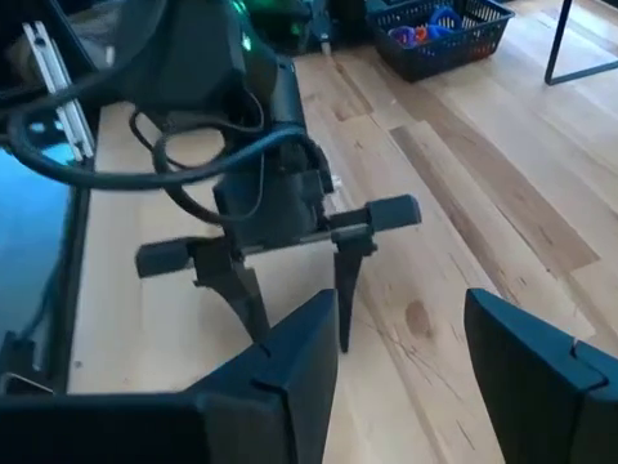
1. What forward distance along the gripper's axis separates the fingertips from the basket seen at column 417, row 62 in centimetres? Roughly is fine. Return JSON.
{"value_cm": 44}
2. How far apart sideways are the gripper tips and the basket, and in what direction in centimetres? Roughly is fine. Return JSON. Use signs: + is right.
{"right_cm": 4}
